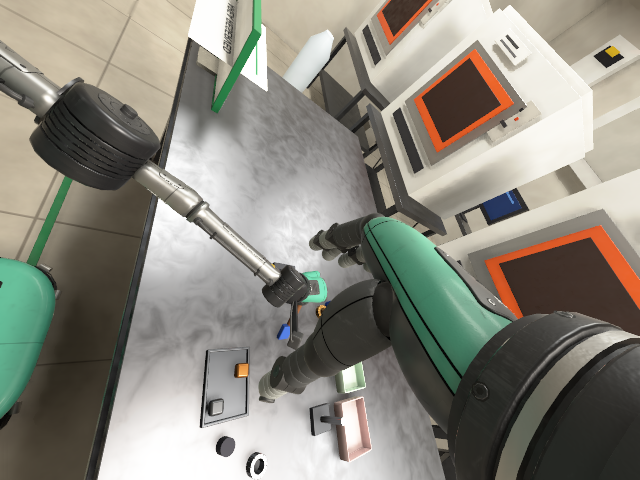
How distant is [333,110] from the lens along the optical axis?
9.842 feet

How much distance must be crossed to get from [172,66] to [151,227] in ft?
6.935

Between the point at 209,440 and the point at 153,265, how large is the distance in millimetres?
374

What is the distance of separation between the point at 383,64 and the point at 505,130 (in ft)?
5.046

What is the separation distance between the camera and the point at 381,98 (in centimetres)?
273.3

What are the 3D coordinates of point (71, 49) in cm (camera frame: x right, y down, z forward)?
(-150.7, -115.5, 146.3)

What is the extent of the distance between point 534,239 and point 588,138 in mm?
958

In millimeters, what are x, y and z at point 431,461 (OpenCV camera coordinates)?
(409, 812, 884)

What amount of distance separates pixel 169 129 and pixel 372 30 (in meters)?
2.981

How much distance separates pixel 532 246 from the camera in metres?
1.248

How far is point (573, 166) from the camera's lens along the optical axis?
3.357m

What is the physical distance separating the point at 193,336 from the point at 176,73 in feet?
7.499

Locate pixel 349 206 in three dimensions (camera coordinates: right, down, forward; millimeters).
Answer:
(149, -169, 1215)

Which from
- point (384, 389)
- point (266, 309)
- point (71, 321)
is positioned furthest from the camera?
point (71, 321)

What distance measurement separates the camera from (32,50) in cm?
132.0

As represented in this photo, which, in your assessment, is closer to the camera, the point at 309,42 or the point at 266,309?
the point at 266,309

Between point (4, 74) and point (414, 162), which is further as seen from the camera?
point (414, 162)

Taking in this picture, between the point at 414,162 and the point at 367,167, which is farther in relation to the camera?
the point at 367,167

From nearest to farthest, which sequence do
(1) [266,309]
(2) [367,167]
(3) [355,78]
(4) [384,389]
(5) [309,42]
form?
1. (1) [266,309]
2. (4) [384,389]
3. (5) [309,42]
4. (2) [367,167]
5. (3) [355,78]

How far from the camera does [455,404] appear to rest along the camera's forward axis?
0.061 metres

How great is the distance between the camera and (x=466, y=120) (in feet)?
5.404

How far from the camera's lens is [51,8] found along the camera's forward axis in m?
1.479

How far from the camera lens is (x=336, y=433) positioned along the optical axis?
2.195 feet
